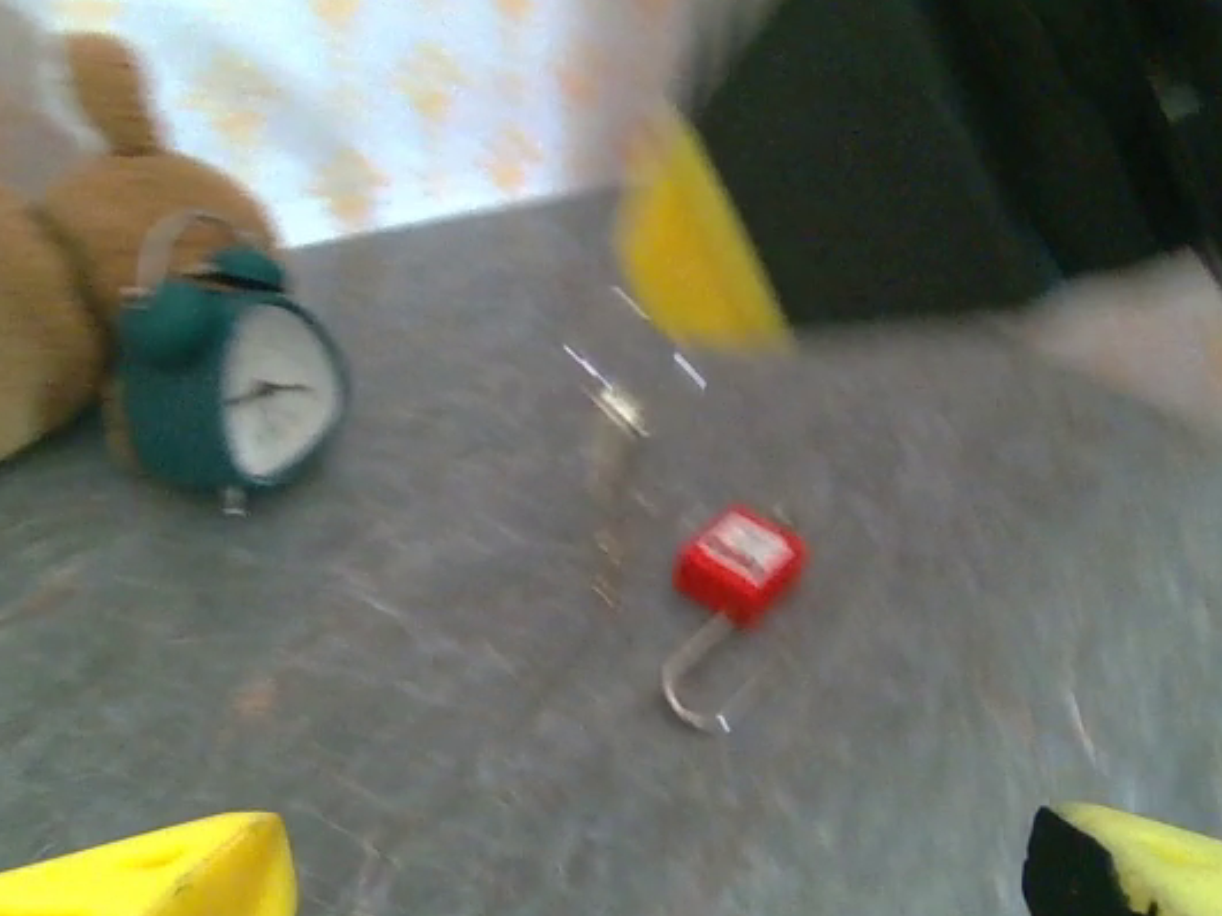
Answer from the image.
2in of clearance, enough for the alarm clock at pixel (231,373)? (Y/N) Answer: N
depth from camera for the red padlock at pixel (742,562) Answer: ~15in
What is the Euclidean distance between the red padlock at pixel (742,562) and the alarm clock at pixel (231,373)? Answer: ~9in
